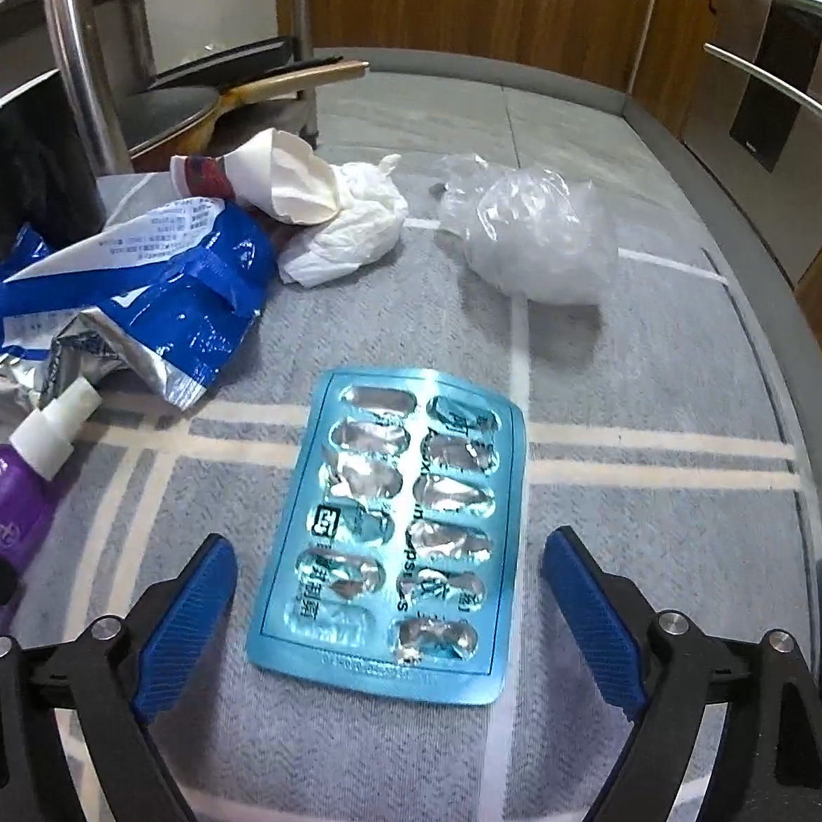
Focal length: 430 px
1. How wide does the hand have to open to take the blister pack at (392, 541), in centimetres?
6.8cm.
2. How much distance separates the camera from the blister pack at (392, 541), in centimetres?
11.2cm.
